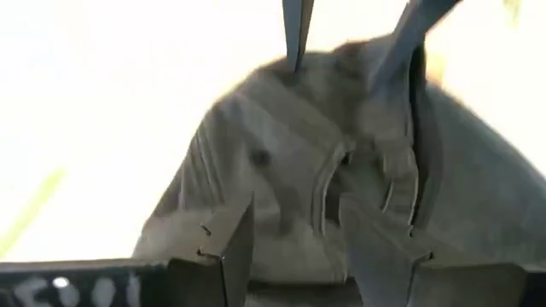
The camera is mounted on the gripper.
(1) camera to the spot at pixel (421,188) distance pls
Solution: 17.0 centimeters
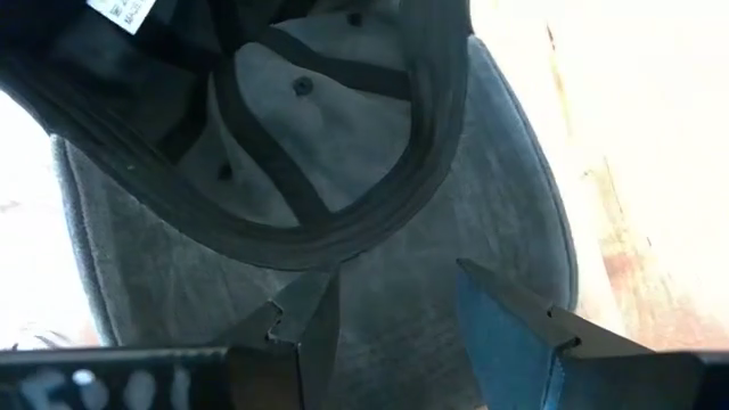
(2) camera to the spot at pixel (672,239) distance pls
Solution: 13.9 centimeters
